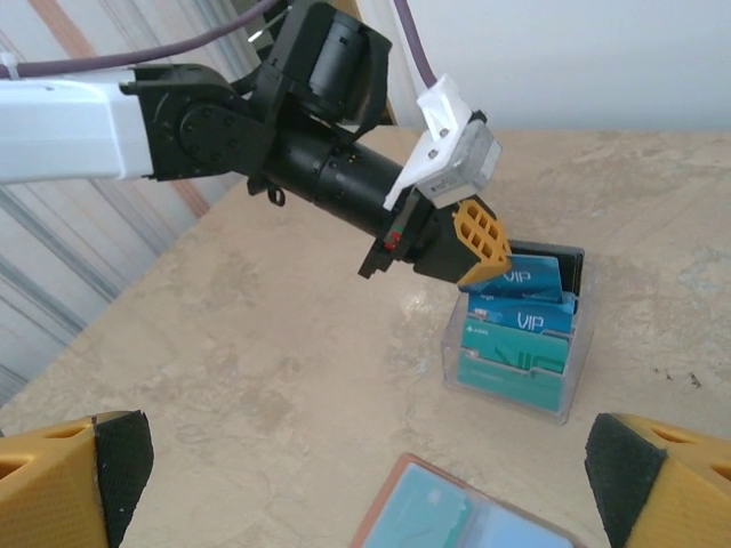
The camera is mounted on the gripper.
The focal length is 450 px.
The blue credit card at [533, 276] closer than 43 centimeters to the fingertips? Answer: Yes.
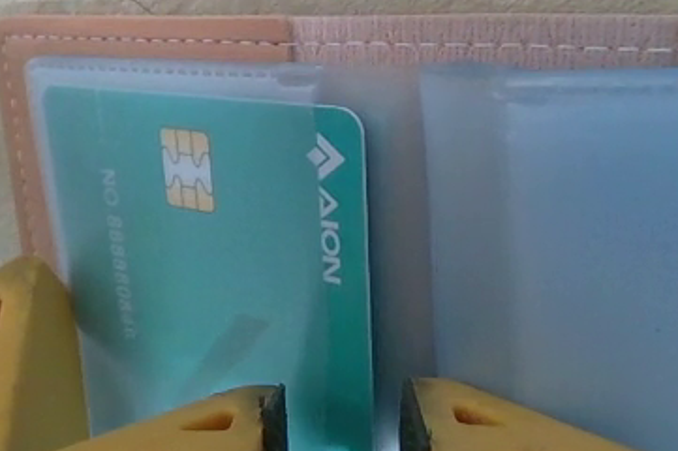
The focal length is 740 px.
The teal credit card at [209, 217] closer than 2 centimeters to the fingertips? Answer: No.
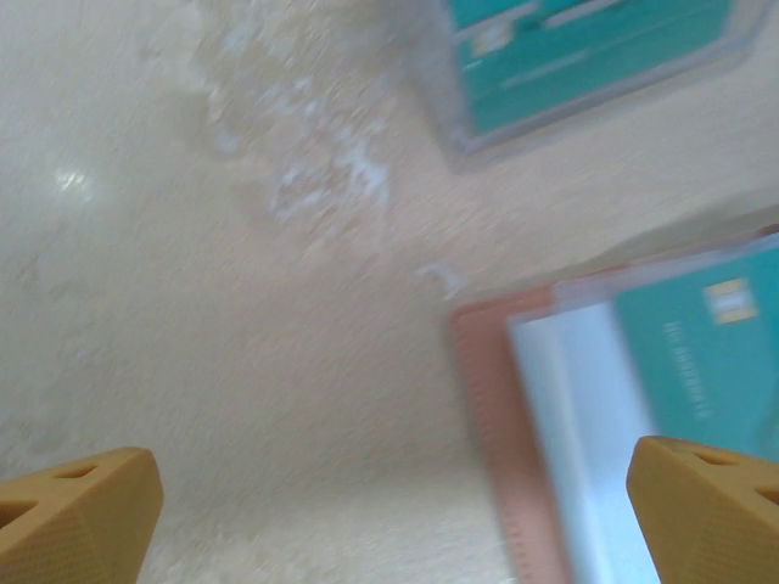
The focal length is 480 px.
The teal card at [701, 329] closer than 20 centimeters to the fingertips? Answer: Yes.
